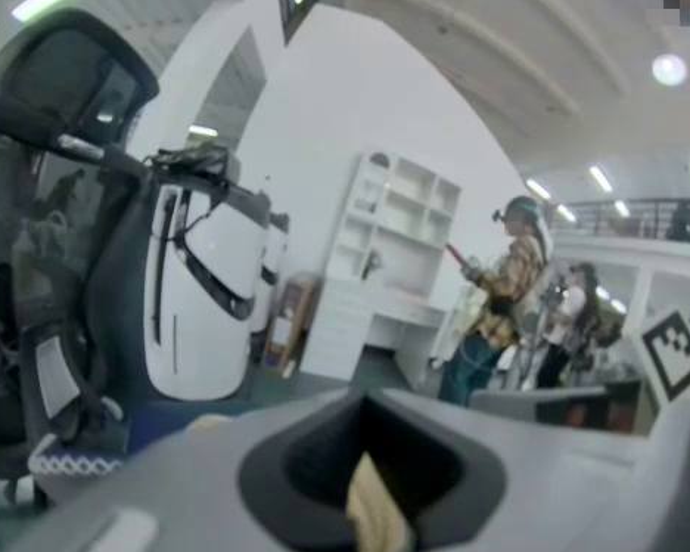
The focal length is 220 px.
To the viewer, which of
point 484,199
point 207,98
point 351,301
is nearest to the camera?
point 351,301

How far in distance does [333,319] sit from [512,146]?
7.081 m

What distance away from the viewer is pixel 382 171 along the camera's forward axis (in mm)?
1791

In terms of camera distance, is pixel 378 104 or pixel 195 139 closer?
pixel 378 104

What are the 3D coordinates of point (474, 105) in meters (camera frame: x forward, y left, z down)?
(4.551, -3.369, -4.638)

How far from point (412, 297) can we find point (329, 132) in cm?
164.0

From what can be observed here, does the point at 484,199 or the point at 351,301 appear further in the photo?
the point at 484,199

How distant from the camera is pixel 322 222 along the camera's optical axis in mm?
1894

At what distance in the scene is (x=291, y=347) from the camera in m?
1.564

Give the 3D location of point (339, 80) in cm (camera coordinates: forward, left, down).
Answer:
(175.0, 8.1, -188.6)

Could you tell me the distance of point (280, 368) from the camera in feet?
4.795

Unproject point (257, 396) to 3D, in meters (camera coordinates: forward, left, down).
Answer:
(1.168, 0.522, 0.699)

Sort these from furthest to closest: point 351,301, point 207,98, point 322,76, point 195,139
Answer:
point 195,139 > point 207,98 > point 322,76 > point 351,301

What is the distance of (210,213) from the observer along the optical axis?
0.663 meters

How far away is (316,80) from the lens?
173.1 cm

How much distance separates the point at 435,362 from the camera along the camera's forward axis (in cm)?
228.9

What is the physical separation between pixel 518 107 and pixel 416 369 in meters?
6.731

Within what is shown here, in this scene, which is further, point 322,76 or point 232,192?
point 322,76

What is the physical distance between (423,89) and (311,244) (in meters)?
2.007

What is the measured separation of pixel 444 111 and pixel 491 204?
1133 millimetres

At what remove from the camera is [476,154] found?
6.570ft

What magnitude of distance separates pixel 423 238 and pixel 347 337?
1177 mm

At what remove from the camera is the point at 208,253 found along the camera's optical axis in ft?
2.258
